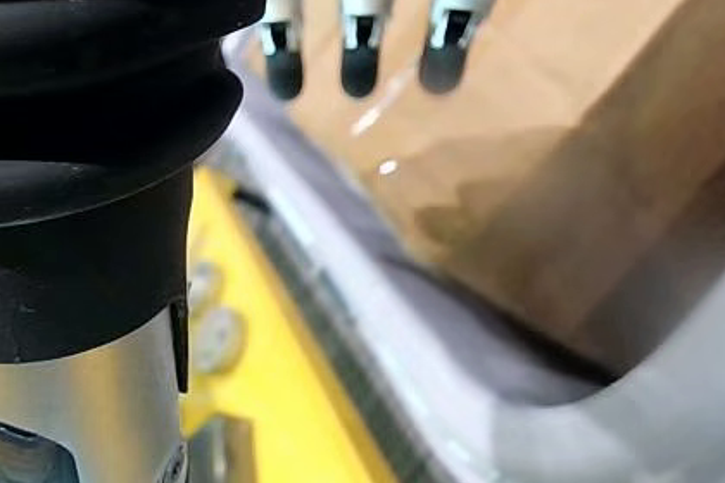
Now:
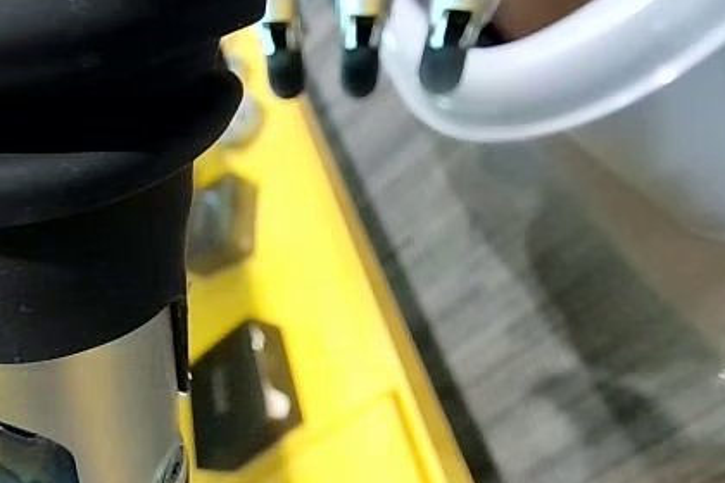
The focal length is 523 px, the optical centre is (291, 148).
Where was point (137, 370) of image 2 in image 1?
on the gripper
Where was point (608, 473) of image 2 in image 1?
out of view
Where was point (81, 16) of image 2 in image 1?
on the gripper
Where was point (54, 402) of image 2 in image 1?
on the gripper
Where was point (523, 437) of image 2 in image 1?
out of view
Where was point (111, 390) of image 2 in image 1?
on the gripper
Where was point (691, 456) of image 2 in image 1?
out of view
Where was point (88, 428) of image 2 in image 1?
on the gripper
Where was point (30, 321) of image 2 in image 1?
on the gripper
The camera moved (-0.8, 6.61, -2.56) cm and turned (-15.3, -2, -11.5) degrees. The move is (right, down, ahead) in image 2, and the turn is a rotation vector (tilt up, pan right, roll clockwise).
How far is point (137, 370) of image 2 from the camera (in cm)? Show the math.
Same point in image 1: it moves with the camera, so can't triangulate
Depth ≈ 7.3 cm
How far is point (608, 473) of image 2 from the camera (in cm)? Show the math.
Same point in image 1: out of view, so can't triangulate
Depth ≈ 48.0 cm
